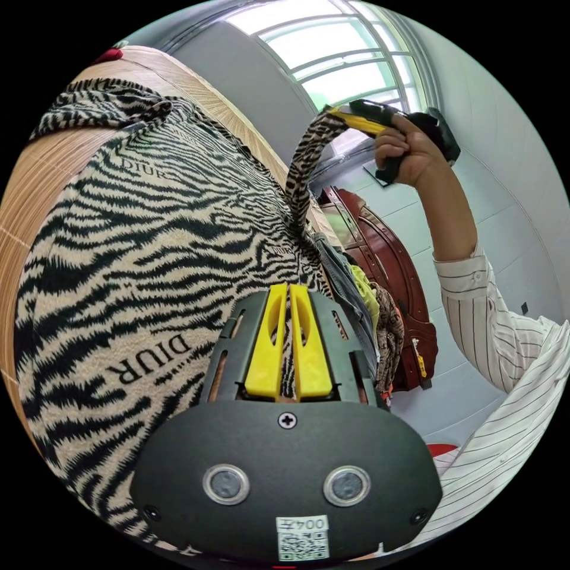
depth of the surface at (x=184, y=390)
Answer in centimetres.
approx. 9.4 centimetres

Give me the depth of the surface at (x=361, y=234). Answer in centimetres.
approx. 178.5 centimetres

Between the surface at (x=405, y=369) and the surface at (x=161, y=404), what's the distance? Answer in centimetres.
approx. 162.8 centimetres

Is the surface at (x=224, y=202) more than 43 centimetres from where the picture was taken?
no

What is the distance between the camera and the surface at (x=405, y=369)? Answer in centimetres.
approx. 113.7 centimetres

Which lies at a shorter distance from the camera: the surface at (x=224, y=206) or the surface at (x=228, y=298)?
the surface at (x=228, y=298)

